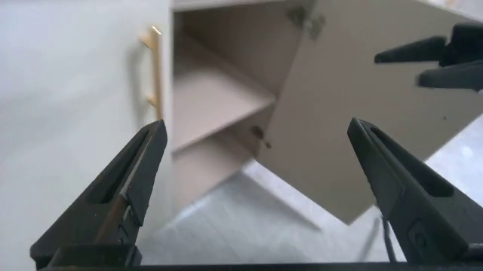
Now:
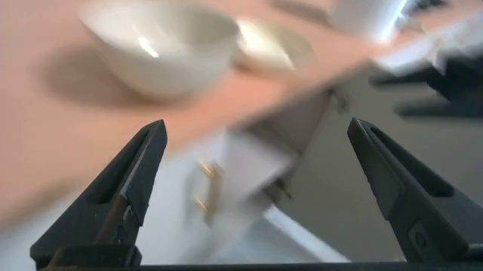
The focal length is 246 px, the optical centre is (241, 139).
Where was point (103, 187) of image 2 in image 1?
on the gripper
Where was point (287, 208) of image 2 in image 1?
[266, 159]
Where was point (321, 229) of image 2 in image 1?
[300, 176]
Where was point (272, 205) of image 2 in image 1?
[252, 156]
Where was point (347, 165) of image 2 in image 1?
[322, 99]
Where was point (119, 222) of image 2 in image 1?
on the gripper
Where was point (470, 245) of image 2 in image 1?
on the gripper
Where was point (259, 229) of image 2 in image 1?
[239, 181]
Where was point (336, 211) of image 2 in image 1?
[313, 153]
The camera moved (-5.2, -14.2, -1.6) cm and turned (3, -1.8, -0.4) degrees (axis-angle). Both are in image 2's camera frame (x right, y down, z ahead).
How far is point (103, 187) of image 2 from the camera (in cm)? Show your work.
Same point in image 1: it moves with the camera, so can't triangulate
Depth by eye ≈ 8.3 cm
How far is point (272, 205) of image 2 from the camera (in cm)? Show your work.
Same point in image 1: (252, 156)
Lens distortion: small
With the camera's turn undone = (252, 156) rotated by (-3, 1.8, 0.4) degrees = (260, 169)
Shift in y = 169 - 205 = -36 px
Pixels from centre = 169 - 139 = 30 px
Depth = (focal length × move down - pixels from centre × move ahead) / shift = (246 × (-14.2) - 30 × (-1.6)) / (-36) = (-3493.2 - (-48)) / (-36) = -3445.2 / (-36) = 95.7 cm
